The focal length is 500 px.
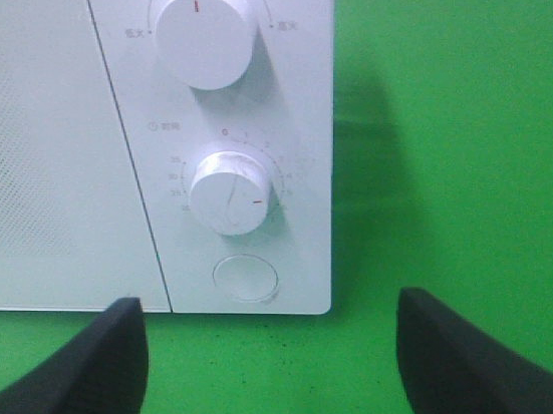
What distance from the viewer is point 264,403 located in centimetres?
26.8

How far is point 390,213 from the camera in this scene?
1.272 feet

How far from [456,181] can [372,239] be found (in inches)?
4.11

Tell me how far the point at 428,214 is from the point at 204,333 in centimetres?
19.2

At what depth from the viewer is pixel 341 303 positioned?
0.32m

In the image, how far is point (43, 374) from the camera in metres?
0.08

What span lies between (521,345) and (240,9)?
0.791 feet

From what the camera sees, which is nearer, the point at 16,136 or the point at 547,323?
the point at 16,136

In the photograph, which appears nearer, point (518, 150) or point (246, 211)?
point (246, 211)

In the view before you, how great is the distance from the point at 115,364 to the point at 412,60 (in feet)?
1.95

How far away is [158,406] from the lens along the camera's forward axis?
26.8 cm

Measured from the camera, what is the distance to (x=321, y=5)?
0.19 m

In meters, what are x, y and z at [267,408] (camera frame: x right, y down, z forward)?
(-0.005, 0.105, 0.265)

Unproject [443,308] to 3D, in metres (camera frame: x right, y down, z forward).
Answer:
(0.033, 0.020, 0.100)

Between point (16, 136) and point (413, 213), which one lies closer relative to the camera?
point (16, 136)

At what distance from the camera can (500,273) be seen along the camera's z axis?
33.6cm

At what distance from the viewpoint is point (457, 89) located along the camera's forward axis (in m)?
0.55

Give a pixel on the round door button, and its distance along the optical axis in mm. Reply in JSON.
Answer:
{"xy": [245, 278], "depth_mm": 275}
